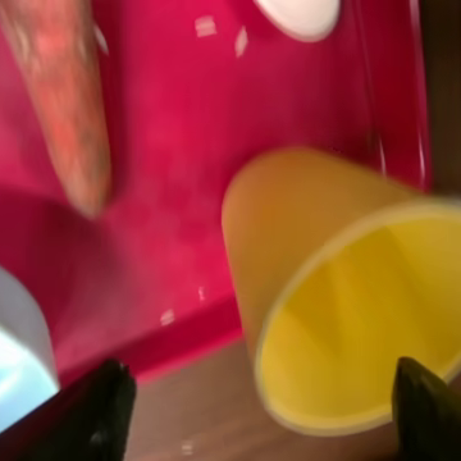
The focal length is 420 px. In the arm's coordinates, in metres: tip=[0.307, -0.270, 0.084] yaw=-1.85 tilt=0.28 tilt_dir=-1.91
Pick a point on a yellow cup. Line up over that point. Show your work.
Yellow cup: at (366, 301)
Going straight down, the gripper lands at: (236, 316)
Offset right in the image ≈ 0.052 m
Offset up in the image ≈ -0.017 m, ignoring height (the point only appears above the landing spot because of the viewpoint)
Image right, in the arm's axes = (cos(yaw), sin(yaw)) = (cos(-1.85), sin(-1.85)) = (-0.276, -0.961)
Image up, in the arm's axes = (-sin(yaw), cos(yaw)) = (0.961, -0.276)
Move = offset right * image right + offset up * image up = 0.052 * (-0.276, -0.961) + (-0.017) * (0.961, -0.276) = (-0.031, -0.045) m
New position = tip + move = (0.307, -0.270) + (-0.031, -0.045) = (0.276, -0.315) m
Distance to move = sqrt((-0.031)^2 + (-0.045)^2) = 0.055 m
Lined up already (within 0.02 m)? 0.055 >= 0.02, so no
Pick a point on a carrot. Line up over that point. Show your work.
Carrot: at (58, 88)
Going straight down, the gripper lands at: (236, 316)
Offset right in the image ≈ -0.042 m
Offset up in the image ≈ 0.056 m
Image right, in the arm's axes = (cos(yaw), sin(yaw)) = (cos(-1.85), sin(-1.85)) = (-0.276, -0.961)
Image up, in the arm's axes = (-sin(yaw), cos(yaw)) = (0.961, -0.276)
Move = offset right * image right + offset up * image up = -0.042 * (-0.276, -0.961) + 0.056 * (0.961, -0.276) = (0.065, 0.025) m
New position = tip + move = (0.307, -0.270) + (0.065, 0.025) = (0.372, -0.245) m
Distance to move = sqrt(0.065^2 + 0.025^2) = 0.070 m
Lined up already (within 0.02 m)? 0.070 >= 0.02, so no
